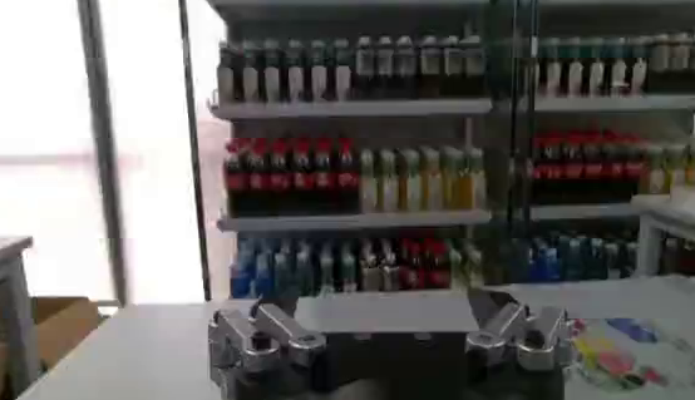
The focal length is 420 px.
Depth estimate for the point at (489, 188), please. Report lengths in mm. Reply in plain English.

Measured from the camera, the point at (489, 188) is 1349 mm away.

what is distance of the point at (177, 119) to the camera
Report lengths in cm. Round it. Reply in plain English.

The point at (177, 119) has a depth from the camera of 190 cm.

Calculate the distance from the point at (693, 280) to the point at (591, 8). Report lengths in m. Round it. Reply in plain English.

From the point at (693, 280) to the point at (591, 8) it is 1.13 m.

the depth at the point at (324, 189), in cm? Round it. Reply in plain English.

The camera is separated from the point at (324, 189) by 134 cm.

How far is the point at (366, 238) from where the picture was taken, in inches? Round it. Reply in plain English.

The range from the camera to the point at (366, 238) is 61 in.

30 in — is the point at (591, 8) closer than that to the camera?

no

